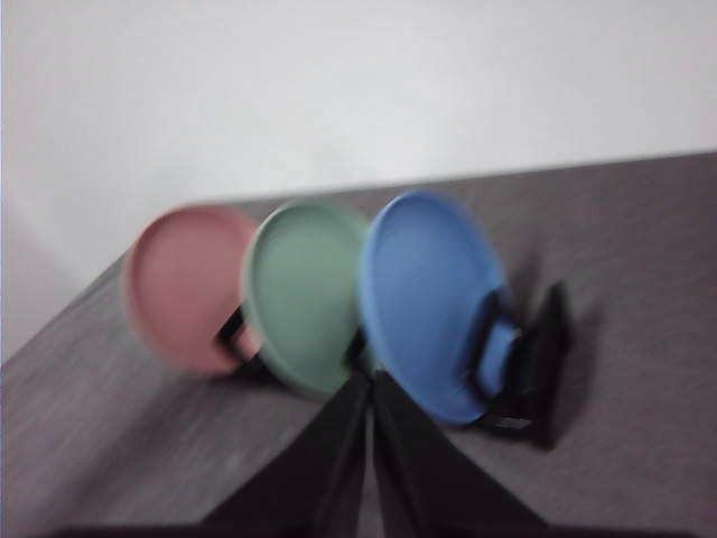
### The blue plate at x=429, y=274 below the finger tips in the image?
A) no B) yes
A

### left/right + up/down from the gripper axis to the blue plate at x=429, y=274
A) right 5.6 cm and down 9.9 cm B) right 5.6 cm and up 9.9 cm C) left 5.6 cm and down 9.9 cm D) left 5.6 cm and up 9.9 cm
A

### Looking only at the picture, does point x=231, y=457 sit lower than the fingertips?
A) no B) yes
B

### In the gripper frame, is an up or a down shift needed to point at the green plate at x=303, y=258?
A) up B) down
B

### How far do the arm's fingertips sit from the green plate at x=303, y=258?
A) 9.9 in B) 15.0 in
B

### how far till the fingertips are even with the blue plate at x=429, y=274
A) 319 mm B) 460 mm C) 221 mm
A

